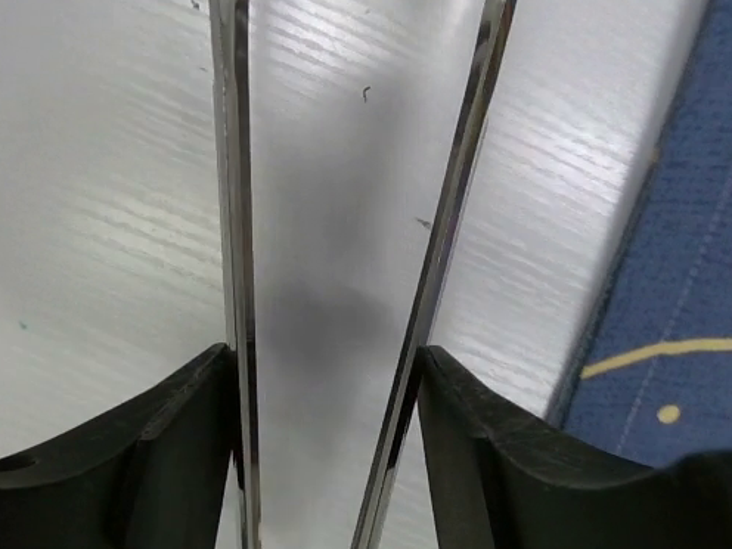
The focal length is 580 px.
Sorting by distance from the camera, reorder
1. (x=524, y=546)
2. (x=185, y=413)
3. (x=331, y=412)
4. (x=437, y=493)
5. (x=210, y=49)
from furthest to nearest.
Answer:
(x=331, y=412)
(x=210, y=49)
(x=437, y=493)
(x=185, y=413)
(x=524, y=546)

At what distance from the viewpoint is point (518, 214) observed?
6.28 inches

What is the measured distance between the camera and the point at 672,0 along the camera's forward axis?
0.480 feet

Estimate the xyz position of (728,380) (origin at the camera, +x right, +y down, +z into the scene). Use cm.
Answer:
(10.7, 3.1, 17.1)

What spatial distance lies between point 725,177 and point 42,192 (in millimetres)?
184

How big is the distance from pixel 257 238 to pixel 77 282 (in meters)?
0.05

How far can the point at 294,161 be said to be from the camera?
0.15 meters

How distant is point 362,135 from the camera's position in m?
0.15

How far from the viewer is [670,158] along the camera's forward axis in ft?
0.50

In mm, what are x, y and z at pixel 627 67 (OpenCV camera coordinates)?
(67, -53, 150)

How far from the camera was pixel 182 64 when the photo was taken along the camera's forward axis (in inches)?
5.83

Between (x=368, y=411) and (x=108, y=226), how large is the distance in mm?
92

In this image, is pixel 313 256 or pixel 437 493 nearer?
pixel 437 493

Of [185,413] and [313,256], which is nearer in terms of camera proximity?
[185,413]

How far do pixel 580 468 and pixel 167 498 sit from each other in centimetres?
6.4

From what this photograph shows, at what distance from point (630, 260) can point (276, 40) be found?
11.1 cm

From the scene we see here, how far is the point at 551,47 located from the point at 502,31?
0.01 metres

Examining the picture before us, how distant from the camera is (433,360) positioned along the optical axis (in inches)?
5.16

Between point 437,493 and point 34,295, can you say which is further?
point 34,295

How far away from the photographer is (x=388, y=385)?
17.2 centimetres

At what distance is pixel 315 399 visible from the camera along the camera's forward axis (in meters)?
0.17

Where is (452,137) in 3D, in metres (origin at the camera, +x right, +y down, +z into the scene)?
(0.023, -0.036, 0.154)

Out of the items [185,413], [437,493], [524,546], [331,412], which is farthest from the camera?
[331,412]
